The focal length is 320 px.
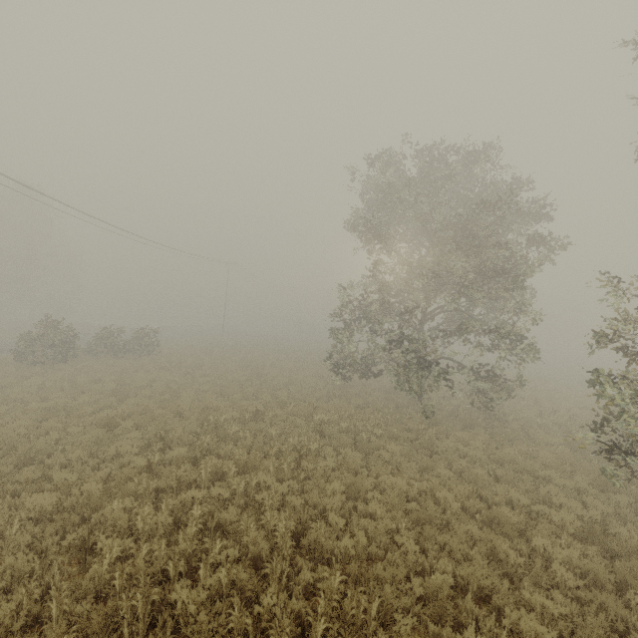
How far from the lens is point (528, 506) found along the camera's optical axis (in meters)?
9.15

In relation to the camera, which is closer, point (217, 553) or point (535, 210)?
point (217, 553)

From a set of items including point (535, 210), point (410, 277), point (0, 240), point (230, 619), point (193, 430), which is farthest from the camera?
point (0, 240)

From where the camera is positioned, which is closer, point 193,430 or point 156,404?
point 193,430

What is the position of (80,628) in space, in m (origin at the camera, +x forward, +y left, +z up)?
(4.66, 3.49, -4.53)

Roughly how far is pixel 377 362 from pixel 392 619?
1401 centimetres

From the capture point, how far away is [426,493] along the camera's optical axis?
963 centimetres

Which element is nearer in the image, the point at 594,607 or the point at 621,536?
the point at 594,607

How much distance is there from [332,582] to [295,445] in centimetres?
632

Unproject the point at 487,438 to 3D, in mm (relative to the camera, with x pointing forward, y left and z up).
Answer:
(13805, -7312, -5155)

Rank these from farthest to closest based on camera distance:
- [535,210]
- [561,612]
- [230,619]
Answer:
[535,210], [561,612], [230,619]

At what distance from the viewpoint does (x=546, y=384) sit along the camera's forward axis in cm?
3033

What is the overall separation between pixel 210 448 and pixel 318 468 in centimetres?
375

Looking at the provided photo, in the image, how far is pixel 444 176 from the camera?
50.1 feet

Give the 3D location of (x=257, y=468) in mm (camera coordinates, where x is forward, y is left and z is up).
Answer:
(9719, 1868, -4540)

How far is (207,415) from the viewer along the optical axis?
13.9 metres

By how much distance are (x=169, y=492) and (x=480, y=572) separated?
735cm

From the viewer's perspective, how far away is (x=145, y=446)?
11.4 metres

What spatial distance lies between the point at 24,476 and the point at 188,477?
412 cm

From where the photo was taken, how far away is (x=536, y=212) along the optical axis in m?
14.3
